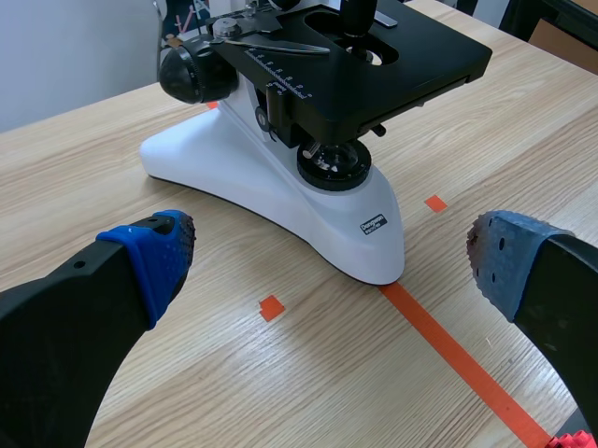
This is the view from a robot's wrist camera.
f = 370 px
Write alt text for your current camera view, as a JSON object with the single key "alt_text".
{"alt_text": "A white and black microscope on a light wooden table marked with orange tape, seen between two black gripper fingers with blue wrapping near their tips."}
What depth would a depth sensor at the camera report for the wooden table located at <113, 159>?
17.0 in.
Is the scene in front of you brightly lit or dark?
Brightly lit
how far away is the point at <299, 19> from the camera in this shot
10.4 in.
Find the distance between the flat black stage located at <411, 65> and the camera.
9.0 in.
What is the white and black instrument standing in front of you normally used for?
Magnifying tiny specimens
